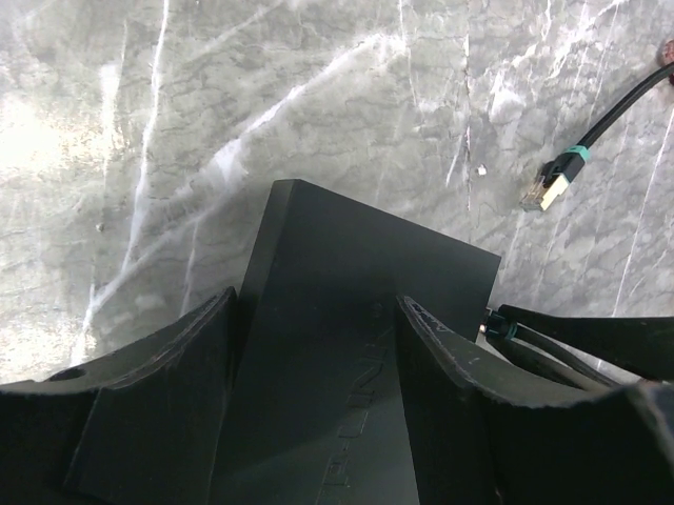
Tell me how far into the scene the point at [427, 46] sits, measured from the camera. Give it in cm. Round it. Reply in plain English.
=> Along the camera's viewing axis, the point at [427, 46] is 18 centimeters out.
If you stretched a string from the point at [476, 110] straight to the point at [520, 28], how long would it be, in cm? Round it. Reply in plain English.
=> The actual distance between the point at [476, 110] and the point at [520, 28] is close to 5 centimeters.
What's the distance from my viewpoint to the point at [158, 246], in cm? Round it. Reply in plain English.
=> From where the picture was taken, the point at [158, 246] is about 14 centimeters away.
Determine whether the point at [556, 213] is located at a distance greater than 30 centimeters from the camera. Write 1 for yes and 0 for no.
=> 0
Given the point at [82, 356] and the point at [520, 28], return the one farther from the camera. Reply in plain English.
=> Ranking the point at [82, 356] and the point at [520, 28] by depth, the farther comes out as the point at [520, 28].
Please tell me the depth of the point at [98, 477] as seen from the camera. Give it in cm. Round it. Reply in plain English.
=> The depth of the point at [98, 477] is 6 centimeters.
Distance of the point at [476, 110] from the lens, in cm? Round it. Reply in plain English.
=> Relative to the camera, the point at [476, 110] sits at a depth of 19 centimeters.
